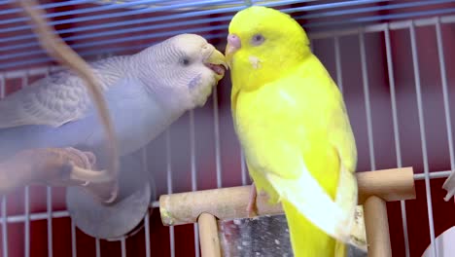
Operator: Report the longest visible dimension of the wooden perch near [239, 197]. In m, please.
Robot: Around 0.10 m, longest side.
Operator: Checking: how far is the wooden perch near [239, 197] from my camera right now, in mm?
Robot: Looks like 402 mm.
